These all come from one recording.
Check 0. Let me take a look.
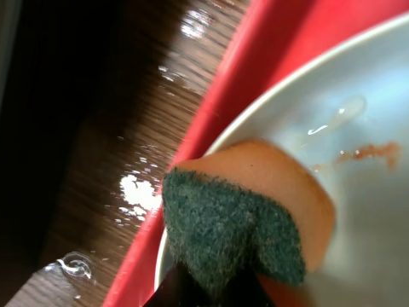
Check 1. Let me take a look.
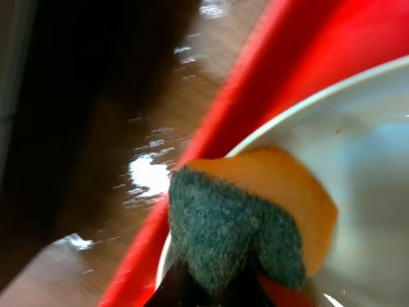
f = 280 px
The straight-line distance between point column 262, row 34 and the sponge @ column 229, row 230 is 51mm.
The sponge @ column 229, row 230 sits 71mm from the camera.
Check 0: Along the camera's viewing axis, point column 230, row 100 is 82mm out.
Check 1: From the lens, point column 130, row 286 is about 116mm away.
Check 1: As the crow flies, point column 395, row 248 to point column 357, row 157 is 34mm.
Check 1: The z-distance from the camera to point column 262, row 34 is 70mm.
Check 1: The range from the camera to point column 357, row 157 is 83mm.
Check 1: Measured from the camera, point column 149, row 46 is 94mm away.
